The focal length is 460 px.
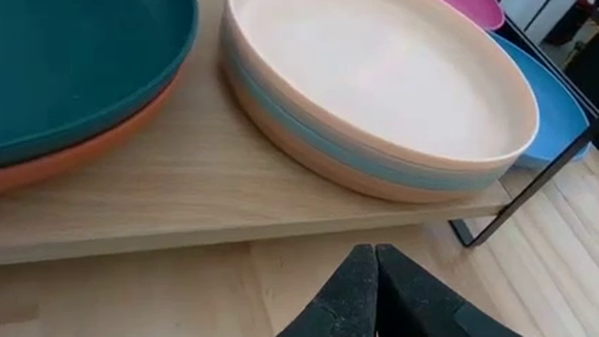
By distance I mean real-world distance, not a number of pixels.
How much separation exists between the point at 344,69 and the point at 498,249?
158mm

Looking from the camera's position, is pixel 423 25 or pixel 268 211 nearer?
pixel 268 211

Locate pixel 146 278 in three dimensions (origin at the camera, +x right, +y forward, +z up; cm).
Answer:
(-6.7, 20.5, -4.9)

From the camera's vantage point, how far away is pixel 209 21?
0.28 metres

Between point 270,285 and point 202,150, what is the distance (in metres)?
0.07

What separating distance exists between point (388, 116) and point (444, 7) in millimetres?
118

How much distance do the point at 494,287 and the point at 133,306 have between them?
0.671ft

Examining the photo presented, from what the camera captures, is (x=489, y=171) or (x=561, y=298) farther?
(x=561, y=298)

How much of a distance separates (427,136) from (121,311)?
0.17 metres

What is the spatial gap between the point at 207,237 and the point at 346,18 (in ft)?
0.58

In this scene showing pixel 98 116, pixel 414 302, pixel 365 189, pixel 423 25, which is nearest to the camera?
pixel 414 302

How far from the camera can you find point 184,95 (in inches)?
9.11

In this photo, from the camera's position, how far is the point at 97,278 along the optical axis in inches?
7.83

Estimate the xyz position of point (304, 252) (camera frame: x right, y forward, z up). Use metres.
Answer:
(0.003, 0.242, -0.045)

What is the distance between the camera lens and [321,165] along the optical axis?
0.682 feet

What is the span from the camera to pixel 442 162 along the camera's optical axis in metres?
0.20

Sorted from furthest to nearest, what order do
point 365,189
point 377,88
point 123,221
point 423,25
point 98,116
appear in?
point 423,25 > point 377,88 > point 365,189 > point 123,221 > point 98,116

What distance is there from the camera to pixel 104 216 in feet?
0.58

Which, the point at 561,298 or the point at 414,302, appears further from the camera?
the point at 561,298

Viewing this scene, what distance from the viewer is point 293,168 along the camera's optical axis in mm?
217

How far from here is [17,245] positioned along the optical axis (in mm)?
158

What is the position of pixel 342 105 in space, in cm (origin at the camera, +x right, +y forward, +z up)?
(2.3, 23.7, 3.3)

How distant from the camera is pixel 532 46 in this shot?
1.715 ft
